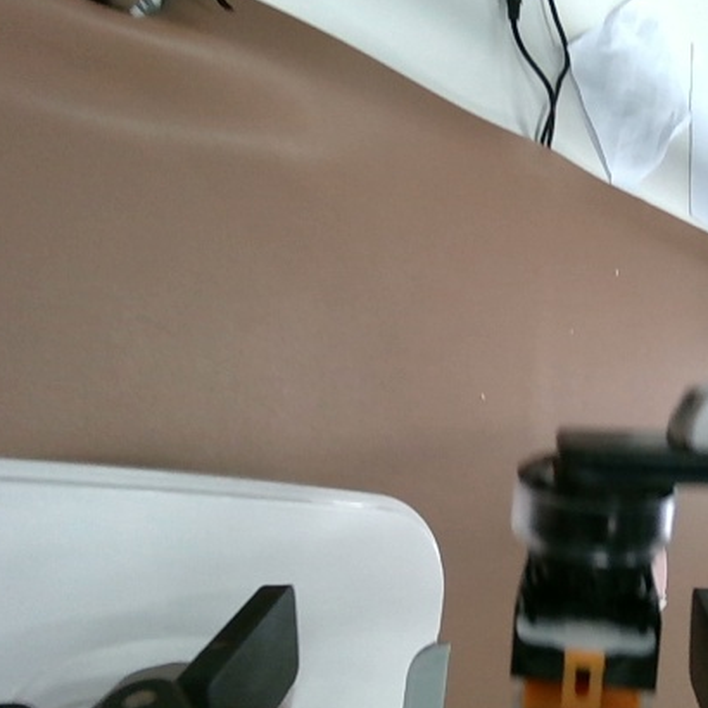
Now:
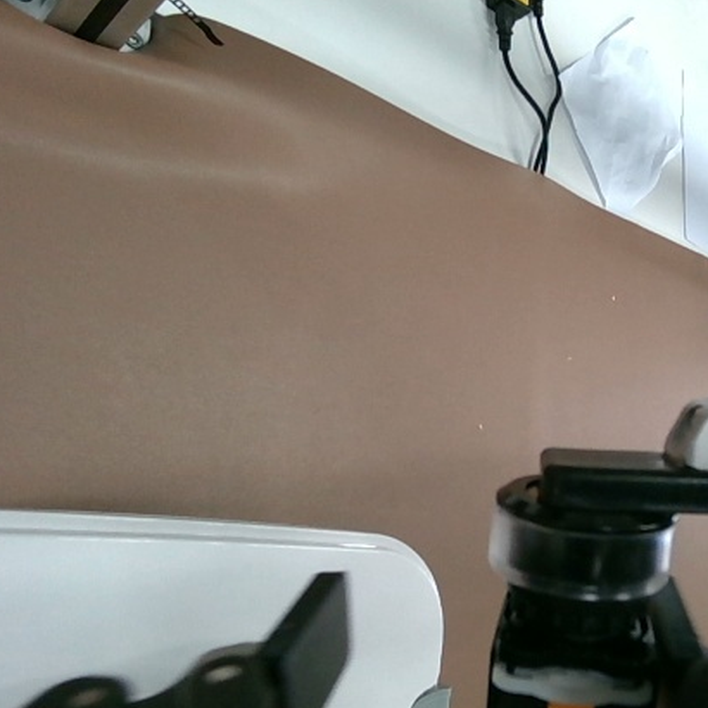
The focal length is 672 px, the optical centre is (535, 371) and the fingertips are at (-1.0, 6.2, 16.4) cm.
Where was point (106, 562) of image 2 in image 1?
[119, 512]
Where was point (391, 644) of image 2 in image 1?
[393, 602]
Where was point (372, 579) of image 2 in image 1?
[376, 540]
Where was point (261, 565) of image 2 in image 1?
[269, 521]
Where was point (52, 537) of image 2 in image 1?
[67, 486]
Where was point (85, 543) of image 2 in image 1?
[99, 492]
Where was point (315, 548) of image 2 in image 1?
[321, 507]
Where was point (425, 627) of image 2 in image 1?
[425, 588]
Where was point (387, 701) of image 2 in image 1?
[388, 657]
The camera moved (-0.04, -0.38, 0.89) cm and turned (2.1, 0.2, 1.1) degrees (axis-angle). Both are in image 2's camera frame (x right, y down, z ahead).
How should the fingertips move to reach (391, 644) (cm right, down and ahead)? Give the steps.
In image 1: (393, 602)
Lens distortion: small, but the point shifts too little to triangulate reliably
Depth ≈ 37.3 cm
Right of the camera ≈ -8.1 cm
Down from the camera ≈ 15.3 cm
From the fingertips = (right, down, depth) − fingertips = (-8.1, 15.3, 37.3) − (-1.0, 6.2, 16.4) = (-7.1, 9.1, 20.9) cm
Between the fingers? no
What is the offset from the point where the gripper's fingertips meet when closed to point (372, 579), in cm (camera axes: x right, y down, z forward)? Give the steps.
In image 1: (376, 540)
Lens distortion: small
With the camera's turn undone = (376, 540) rotated by (-2.1, -0.2, -1.1) degrees = (375, 570)
Shift in y = 570 − 579 = -9 px, too small to triangulate
Depth ≈ 37.0 cm
Right of the camera = (x − centre x) × depth ÷ focal length = (372 − 535) × 37.0 ÷ 672 = -9.0 cm
Down from the camera = (y − centre y) × depth ÷ focal length = (579 − 371) × 37.0 ÷ 672 = 11.5 cm
From the fingertips = (right, down, depth) − fingertips = (-9.0, 11.5, 37.0) − (-1.0, 6.2, 16.4) = (-8.0, 5.3, 20.6) cm
Between the fingers? no
